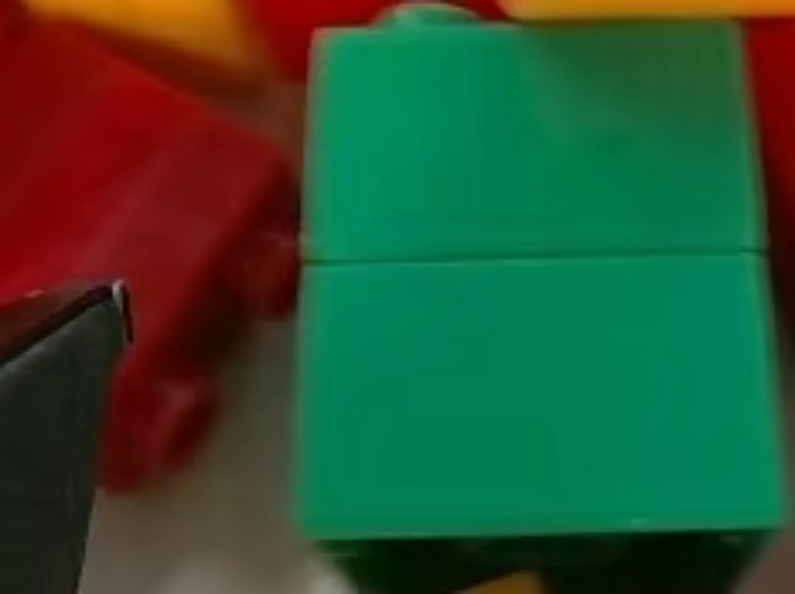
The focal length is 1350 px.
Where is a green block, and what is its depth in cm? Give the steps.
Pixel: (465, 141)
Opposite edges: (309, 136), (752, 126)
Apparent size = sqrt((752 - 309)**2 + (136 - 126)**2) = 443 px
True size ~ 3.3 cm
Depth = focal length * true size / apparent size = 1350 * 3.3 / 443 = 10.1 cm
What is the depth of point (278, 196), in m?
0.116
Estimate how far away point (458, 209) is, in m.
0.098
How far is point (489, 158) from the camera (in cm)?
9.9
